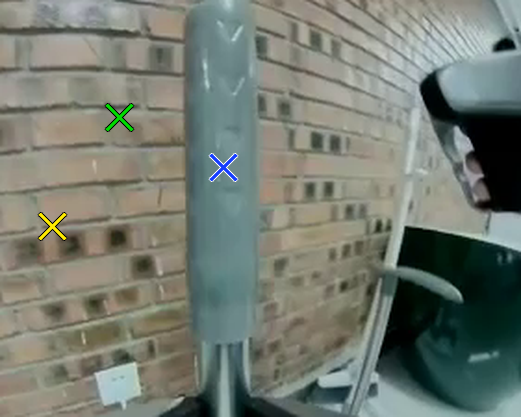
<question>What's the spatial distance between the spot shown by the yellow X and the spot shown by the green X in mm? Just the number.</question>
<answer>204</answer>
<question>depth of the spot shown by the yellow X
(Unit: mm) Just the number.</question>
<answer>365</answer>
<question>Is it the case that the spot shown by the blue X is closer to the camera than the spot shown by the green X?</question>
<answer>yes</answer>
